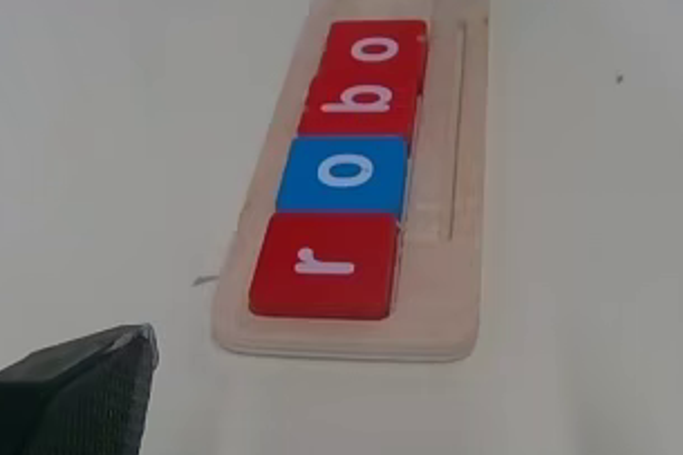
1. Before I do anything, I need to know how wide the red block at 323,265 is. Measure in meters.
0.032 meters
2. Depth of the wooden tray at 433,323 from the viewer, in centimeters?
19.3 centimeters
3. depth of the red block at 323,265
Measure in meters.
0.201 meters
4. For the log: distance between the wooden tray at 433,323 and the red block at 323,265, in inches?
1.1 inches
